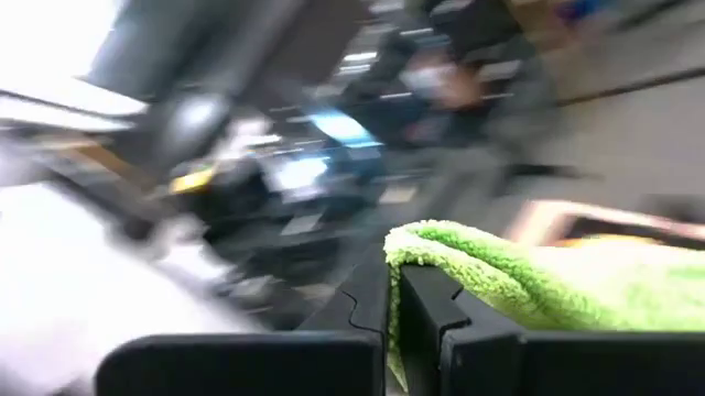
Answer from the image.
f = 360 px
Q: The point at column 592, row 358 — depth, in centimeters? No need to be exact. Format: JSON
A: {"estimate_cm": 3}
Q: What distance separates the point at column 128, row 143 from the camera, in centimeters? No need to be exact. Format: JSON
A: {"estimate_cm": 332}
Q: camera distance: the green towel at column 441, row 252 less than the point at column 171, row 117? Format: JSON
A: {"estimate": true}
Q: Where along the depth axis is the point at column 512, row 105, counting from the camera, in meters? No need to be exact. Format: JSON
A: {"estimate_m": 3.14}
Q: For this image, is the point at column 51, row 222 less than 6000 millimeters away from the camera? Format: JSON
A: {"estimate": true}
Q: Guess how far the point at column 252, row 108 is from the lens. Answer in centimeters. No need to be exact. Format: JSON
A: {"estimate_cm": 347}
